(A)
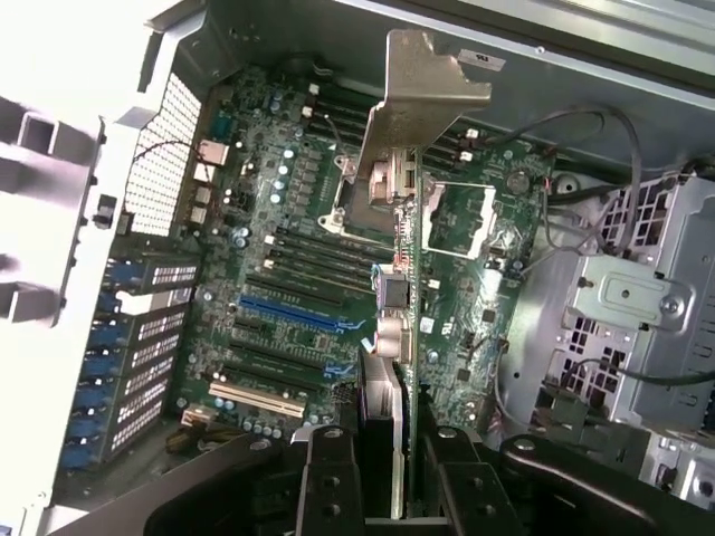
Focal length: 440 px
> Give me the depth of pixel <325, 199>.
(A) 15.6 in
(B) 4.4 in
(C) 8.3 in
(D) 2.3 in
(A)
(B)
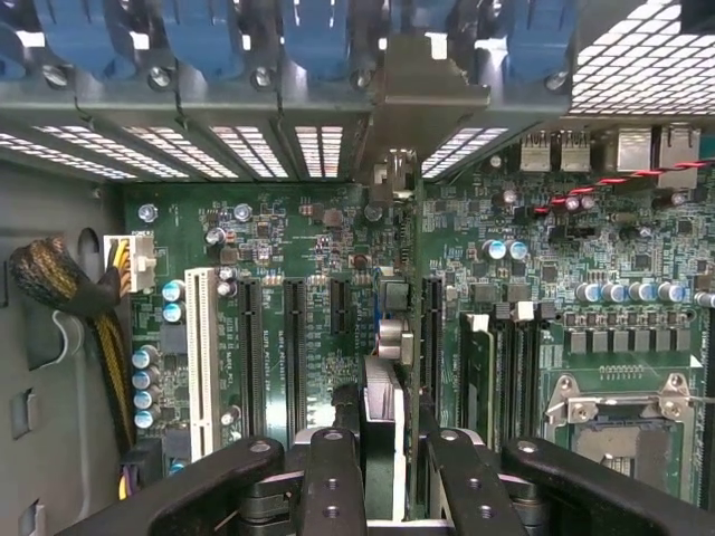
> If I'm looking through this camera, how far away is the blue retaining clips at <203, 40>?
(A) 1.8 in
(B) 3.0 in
(B)
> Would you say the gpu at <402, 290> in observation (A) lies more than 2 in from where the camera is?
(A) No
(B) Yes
(B)
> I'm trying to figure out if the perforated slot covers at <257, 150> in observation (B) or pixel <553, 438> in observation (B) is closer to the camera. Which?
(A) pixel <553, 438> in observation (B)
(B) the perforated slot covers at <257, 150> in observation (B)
(B)
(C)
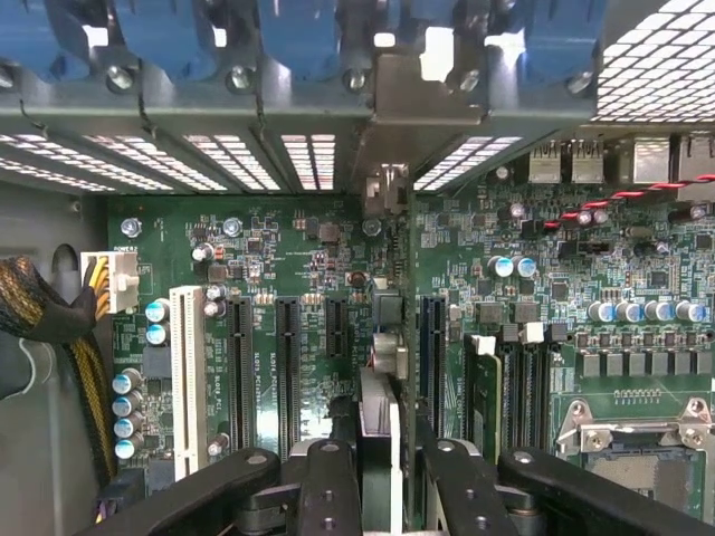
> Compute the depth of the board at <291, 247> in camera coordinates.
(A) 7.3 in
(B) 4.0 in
(A)
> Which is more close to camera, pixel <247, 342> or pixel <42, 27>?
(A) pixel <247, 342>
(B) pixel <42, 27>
(B)
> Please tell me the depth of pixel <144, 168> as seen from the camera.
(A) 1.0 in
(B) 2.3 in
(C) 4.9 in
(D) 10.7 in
(C)
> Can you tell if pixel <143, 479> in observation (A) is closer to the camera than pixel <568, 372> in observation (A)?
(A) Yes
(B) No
(A)
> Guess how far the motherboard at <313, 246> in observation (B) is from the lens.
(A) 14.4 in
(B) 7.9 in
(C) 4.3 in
(B)
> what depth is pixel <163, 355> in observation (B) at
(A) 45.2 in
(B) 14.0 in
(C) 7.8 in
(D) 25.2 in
(C)
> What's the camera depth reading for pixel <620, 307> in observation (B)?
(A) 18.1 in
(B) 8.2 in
(B)
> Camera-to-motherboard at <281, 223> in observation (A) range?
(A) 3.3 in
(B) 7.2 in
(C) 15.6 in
(C)
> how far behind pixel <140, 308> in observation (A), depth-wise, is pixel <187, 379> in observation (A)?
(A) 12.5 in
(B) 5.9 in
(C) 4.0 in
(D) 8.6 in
(C)
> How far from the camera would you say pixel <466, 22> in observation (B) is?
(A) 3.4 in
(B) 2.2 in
(A)
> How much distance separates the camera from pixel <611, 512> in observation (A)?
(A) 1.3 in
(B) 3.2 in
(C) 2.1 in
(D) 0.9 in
(B)
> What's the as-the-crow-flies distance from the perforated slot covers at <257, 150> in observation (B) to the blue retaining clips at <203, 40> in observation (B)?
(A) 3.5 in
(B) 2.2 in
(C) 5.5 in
(B)
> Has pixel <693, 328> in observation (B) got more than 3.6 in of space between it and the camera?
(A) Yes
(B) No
(A)
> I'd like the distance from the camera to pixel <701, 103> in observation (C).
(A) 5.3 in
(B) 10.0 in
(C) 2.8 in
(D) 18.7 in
(A)
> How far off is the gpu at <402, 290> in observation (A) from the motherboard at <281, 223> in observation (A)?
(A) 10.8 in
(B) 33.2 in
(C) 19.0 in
(A)
